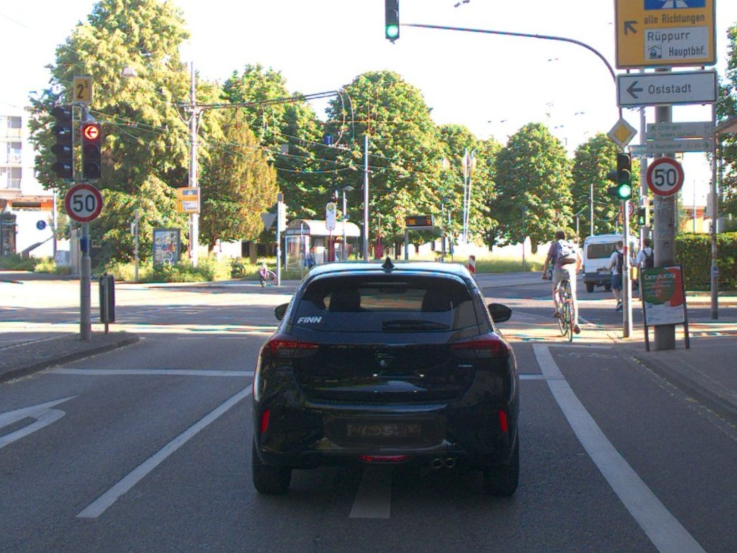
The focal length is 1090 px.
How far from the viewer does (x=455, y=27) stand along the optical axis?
65.8ft

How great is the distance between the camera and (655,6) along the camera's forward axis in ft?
54.3

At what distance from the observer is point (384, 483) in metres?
6.36

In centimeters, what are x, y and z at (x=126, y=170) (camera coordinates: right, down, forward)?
(-1340, -562, 6120)

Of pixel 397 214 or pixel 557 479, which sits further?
pixel 397 214

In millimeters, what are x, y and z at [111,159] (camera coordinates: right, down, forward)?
(-15378, -6685, 66199)

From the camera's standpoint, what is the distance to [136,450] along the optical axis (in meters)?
8.48

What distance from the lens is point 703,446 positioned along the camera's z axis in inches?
337

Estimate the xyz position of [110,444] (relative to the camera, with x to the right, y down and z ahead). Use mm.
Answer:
(-2022, 1254, 8699)

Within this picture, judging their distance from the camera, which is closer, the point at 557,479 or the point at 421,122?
the point at 557,479

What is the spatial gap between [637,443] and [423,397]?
298 centimetres

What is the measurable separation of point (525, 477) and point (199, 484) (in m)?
2.13

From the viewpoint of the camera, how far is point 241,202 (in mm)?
62918

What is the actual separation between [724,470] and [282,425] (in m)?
3.26

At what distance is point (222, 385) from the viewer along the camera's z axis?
12.6 meters

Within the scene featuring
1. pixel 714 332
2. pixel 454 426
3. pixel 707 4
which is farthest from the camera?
pixel 714 332

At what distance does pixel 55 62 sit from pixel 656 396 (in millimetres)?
53776

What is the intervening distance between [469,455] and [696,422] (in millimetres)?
4126

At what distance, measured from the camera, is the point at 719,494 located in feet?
22.9

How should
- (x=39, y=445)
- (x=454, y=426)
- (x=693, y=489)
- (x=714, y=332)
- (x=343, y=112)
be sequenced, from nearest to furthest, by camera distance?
1. (x=454, y=426)
2. (x=693, y=489)
3. (x=39, y=445)
4. (x=714, y=332)
5. (x=343, y=112)

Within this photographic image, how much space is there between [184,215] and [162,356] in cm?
4658

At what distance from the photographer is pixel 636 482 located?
733 cm

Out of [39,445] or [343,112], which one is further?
[343,112]
